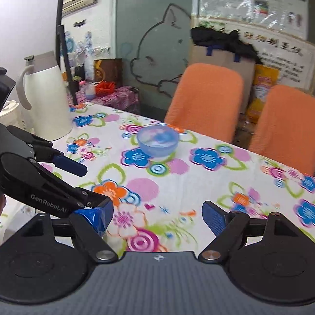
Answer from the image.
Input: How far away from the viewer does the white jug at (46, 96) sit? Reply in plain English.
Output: About 39.0 cm.
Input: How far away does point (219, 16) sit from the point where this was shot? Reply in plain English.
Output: 92.8 cm from the camera.
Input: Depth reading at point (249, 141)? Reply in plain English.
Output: I'd estimate 100.8 cm.
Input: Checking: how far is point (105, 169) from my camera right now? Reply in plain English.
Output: Maybe 37.9 cm.
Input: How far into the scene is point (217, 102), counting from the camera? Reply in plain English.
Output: It's about 81.5 cm away.
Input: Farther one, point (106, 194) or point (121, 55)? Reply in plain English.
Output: Point (121, 55).
